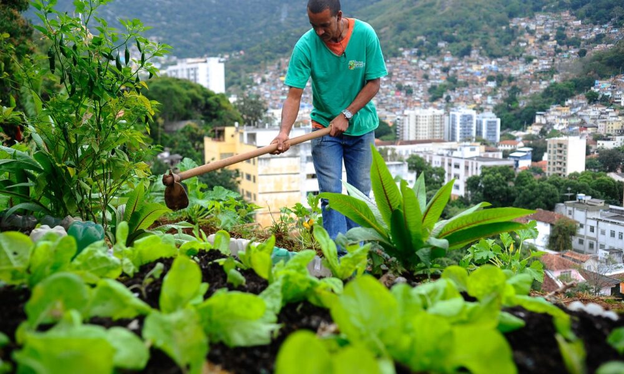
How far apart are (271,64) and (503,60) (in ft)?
89.9

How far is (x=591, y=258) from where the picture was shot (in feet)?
38.6

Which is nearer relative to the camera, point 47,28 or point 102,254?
point 102,254

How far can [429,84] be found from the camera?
51.8m

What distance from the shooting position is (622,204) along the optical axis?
479 inches

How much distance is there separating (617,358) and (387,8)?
57182mm

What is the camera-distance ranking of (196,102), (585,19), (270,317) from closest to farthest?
(270,317), (585,19), (196,102)

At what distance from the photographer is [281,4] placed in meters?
71.8

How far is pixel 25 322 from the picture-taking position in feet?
2.90

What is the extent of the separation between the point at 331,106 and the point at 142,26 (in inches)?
41.2

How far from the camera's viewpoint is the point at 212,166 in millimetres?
2295

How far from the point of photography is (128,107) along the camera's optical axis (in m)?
2.34

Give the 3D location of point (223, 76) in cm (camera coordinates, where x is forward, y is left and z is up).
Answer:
(6775, 1028, 1281)

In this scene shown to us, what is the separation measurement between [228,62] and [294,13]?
9.68 meters

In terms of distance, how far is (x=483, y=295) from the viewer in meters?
1.16

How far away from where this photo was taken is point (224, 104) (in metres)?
44.3

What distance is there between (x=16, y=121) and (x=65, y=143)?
0.22 m

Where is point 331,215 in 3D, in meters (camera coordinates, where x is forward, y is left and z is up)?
(2.84, -0.10, -0.14)

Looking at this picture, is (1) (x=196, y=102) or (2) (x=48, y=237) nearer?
(2) (x=48, y=237)

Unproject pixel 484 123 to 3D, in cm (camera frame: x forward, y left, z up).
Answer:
(3575, -1053, 386)

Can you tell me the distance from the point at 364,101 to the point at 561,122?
1613 centimetres

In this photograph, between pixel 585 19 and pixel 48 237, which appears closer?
pixel 48 237

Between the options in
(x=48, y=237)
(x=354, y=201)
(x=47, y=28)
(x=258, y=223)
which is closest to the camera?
(x=48, y=237)
